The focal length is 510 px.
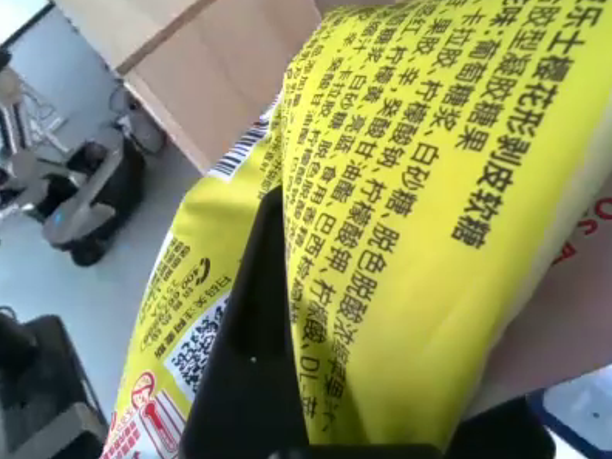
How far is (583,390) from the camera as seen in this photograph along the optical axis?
45.0 centimetres

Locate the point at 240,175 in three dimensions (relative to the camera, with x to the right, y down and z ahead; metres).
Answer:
(-0.018, -0.014, 0.133)

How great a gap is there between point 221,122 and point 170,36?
0.18 m

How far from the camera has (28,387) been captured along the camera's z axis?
28.87 inches

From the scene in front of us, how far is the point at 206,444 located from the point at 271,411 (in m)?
0.01

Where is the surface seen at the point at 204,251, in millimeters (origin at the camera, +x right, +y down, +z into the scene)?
(-26, 5, 127)

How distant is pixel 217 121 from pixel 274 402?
860 mm

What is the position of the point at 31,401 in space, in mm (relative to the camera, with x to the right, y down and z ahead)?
(-404, 253, 718)

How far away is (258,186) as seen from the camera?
0.13 m

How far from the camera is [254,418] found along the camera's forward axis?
2.82 inches

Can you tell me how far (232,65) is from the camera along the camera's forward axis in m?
0.85

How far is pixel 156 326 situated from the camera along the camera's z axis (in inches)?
4.94

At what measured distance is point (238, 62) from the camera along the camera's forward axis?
0.87 metres

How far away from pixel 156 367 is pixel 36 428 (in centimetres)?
70.6

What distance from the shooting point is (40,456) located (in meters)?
0.65

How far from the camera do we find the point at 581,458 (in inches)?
17.05
